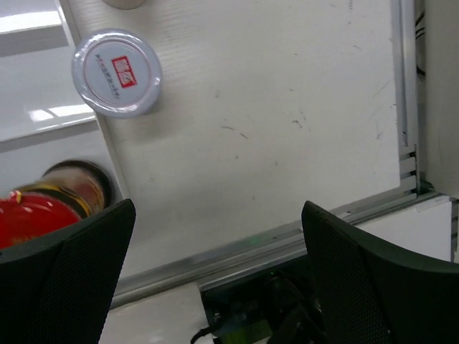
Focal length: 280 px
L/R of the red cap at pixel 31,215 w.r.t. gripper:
Left
